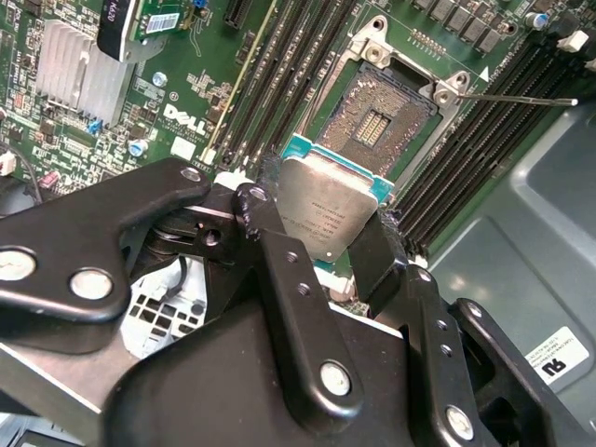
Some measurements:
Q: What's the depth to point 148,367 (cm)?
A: 5.7 centimetres
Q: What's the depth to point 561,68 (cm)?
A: 19.7 centimetres
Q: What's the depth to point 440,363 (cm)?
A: 8.0 centimetres
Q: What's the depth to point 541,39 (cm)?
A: 18.6 centimetres
